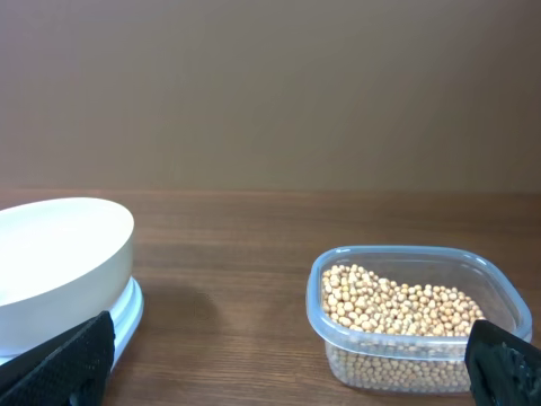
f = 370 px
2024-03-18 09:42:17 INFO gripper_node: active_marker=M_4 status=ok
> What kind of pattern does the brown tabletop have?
A dark wood grain
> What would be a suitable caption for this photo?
A white bowl and a clear tub of small beige beans sit on a brown table between two dark gripper fingers.
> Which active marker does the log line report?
The log line reports the active marker as M_4.
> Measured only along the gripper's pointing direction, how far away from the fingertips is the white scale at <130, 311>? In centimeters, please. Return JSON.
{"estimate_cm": 18.7}
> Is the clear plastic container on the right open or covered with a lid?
The clear plastic container is open, with no lid on it.
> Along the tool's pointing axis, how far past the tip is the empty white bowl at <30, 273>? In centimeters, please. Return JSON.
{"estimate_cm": 21.8}
